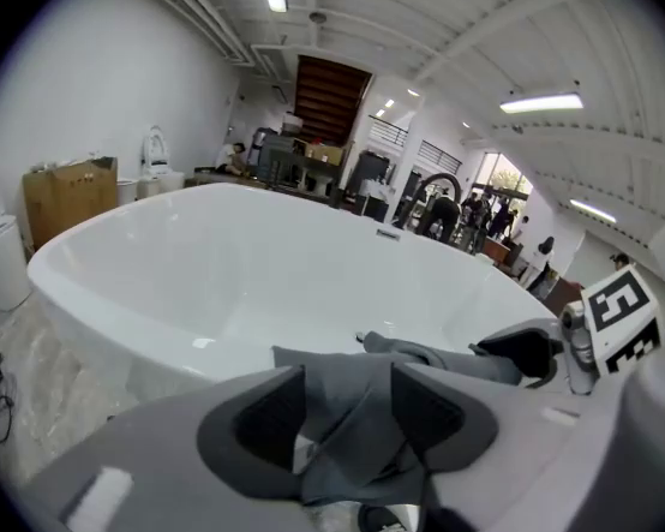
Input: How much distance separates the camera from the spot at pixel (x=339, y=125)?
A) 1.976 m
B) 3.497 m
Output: B)
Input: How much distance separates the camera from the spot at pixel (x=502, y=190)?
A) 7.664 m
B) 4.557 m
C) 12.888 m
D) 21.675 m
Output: B)
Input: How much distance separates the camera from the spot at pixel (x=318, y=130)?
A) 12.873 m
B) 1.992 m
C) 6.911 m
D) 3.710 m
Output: D)
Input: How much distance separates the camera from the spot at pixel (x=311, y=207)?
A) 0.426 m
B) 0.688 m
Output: B)
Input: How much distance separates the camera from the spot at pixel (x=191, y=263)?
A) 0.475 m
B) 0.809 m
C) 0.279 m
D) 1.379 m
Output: A)
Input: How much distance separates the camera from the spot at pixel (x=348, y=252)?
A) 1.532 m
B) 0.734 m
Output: B)
